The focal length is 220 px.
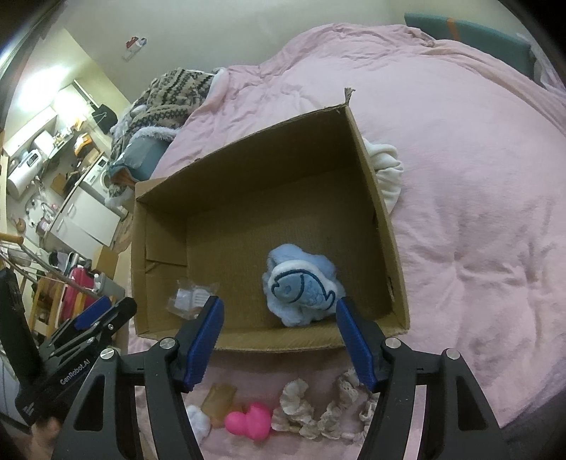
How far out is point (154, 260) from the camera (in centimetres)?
26.5

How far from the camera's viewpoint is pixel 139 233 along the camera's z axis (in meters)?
0.248

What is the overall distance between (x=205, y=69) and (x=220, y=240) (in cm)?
158.3

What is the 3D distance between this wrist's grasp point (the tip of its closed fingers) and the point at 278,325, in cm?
12.4

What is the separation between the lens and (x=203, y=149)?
0.575 m

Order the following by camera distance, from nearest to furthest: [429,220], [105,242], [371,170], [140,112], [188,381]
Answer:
[188,381] < [371,170] < [429,220] < [140,112] < [105,242]

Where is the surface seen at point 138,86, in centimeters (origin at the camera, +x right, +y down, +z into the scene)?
(-113.9, -126.8, 109.7)

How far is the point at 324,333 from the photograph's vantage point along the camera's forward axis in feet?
0.547

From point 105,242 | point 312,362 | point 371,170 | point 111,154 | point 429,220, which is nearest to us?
point 371,170

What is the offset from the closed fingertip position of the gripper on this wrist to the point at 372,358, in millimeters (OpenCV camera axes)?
(33, 6, -61)

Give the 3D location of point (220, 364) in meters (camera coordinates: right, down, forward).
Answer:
(-0.077, 0.151, 0.239)

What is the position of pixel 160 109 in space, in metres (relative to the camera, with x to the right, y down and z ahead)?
(-0.431, -0.484, 0.579)

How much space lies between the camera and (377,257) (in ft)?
0.714

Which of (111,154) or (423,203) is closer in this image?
(423,203)

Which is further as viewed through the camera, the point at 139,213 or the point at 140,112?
the point at 140,112

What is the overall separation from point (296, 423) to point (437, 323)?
16.8 cm

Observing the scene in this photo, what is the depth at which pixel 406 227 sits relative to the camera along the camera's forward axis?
0.760ft

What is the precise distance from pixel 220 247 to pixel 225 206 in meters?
0.062

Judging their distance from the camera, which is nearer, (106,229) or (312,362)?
(312,362)

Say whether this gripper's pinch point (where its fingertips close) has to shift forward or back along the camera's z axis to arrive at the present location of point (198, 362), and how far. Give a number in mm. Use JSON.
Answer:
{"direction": "back", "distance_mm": 54}

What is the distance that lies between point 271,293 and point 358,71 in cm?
84.3

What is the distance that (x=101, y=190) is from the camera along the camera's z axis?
2021 millimetres

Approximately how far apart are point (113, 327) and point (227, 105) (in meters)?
0.977

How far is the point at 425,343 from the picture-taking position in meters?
0.153

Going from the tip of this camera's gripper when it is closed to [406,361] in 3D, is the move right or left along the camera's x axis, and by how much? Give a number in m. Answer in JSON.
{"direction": "right", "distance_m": 0.045}

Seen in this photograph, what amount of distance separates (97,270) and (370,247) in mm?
2289

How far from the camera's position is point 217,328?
103mm
